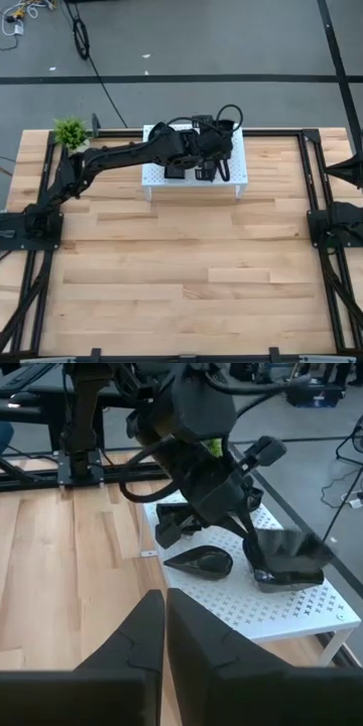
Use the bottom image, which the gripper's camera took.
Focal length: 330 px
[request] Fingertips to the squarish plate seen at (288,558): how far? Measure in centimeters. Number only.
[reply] 36.8
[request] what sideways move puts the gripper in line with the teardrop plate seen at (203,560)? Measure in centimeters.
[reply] right by 8.3
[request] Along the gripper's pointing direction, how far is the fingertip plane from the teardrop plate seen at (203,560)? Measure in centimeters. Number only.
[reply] 31.7
